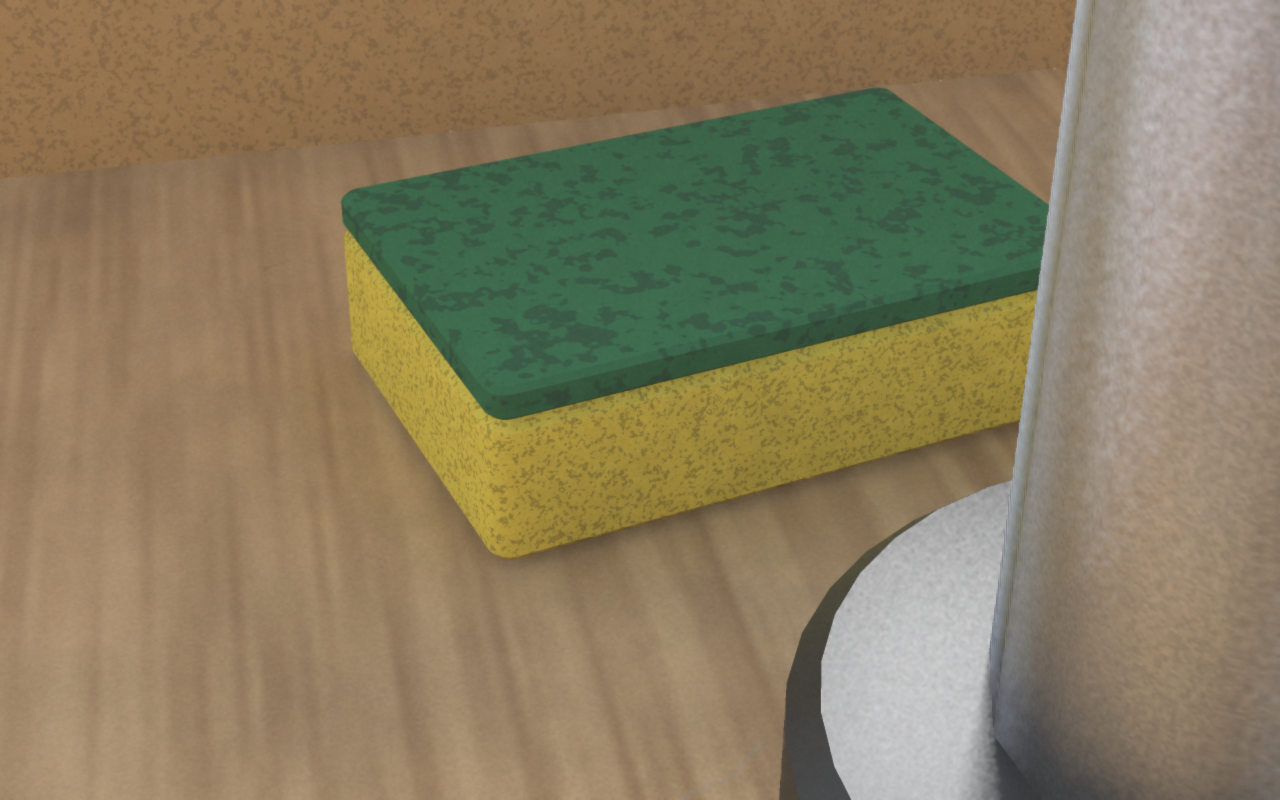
Looking through the camera, the sponge at pixel column 693, row 311 is about 12.5 in away.
The camera sees pixel column 771, row 202 at a depth of 13.8 in.
Between pixel column 1122, row 287 and pixel column 398, row 28, the one more in the foreground is pixel column 1122, row 287.
The straight-line distance between pixel column 398, row 28 and the sponge at pixel column 693, row 311 is 5.7 in.
Pixel column 881, row 115 lies at roughly 15.0 in from the camera.
